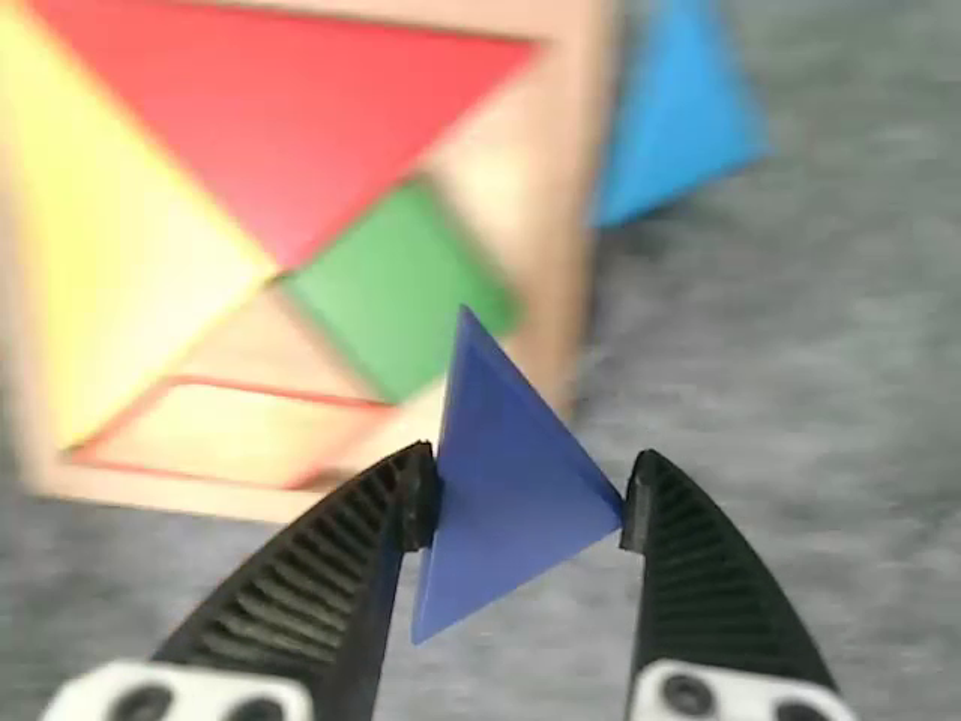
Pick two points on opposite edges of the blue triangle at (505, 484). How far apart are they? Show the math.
True size ≈ 3.1 cm
Edges: (440, 475), (620, 501)
Apparent size = √((620 − 440)² + (501 − 475)²) = 182 px
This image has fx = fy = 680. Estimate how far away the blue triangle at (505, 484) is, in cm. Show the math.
Depth = focal length × true size ÷ apparent size = 680 × 3.1 ÷ 182 = 11.6 cm
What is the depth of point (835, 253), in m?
0.144
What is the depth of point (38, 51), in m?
0.128
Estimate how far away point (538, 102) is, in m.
0.135
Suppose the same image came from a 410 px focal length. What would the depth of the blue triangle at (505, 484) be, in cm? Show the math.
Depth = focal length × true size ÷ apparent size = 410 × 3.1 ÷ 182 = 7.0 cm
